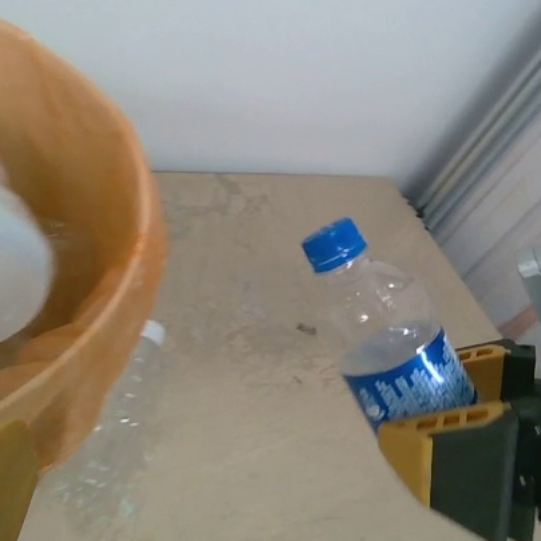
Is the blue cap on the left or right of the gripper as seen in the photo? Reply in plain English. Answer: Horizontally, the blue cap is offset from the gripper to the right.
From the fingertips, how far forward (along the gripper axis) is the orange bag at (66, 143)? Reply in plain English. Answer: Ignoring sideways offset, the orange bag is ahead of the fingertips along the tool axis by 21.4cm.
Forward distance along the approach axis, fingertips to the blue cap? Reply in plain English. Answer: The forward distance from the fingertips along the gripper's pointing direction to the blue cap is 16.4cm.
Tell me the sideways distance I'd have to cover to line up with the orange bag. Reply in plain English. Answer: Measured left/right from the fingertips, the orange bag sits 12.3cm left.
